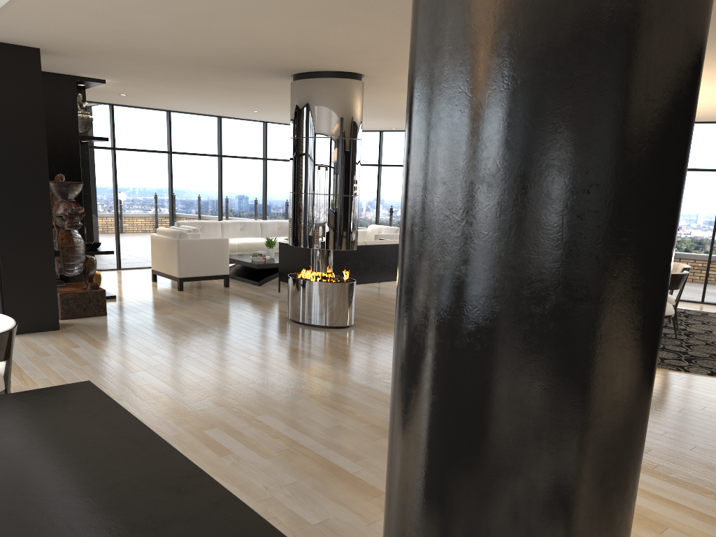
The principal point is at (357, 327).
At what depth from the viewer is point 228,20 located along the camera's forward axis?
14.9 ft

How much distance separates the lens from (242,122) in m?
11.7

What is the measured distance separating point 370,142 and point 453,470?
12.0 m

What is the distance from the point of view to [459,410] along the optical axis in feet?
6.40

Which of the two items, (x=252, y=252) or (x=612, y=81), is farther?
(x=252, y=252)

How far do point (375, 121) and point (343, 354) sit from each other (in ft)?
21.5

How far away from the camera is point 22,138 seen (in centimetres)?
588

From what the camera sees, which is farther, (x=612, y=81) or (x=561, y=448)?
(x=561, y=448)

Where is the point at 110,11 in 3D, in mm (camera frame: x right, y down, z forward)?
(-1767, -2259, 4412)

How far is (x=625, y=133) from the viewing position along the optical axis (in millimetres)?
1715

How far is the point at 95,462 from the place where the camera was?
45.8 inches

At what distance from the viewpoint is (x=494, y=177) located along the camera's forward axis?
1.77m

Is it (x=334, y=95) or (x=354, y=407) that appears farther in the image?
(x=334, y=95)

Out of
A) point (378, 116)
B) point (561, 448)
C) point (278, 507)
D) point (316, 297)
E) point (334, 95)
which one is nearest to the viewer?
point (561, 448)

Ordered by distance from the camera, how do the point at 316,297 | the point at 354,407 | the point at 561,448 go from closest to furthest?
the point at 561,448 < the point at 354,407 < the point at 316,297

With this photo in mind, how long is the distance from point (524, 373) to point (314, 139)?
5.27 m

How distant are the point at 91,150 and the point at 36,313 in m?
4.84

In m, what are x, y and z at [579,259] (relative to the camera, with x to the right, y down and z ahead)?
(0.64, -0.20, 1.78)

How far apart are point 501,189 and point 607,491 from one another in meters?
1.03

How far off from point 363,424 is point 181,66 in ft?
14.7

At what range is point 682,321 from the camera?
8.17 metres

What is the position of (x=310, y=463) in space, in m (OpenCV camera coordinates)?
(-0.28, 0.80, 3.61)

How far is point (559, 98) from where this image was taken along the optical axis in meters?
1.69
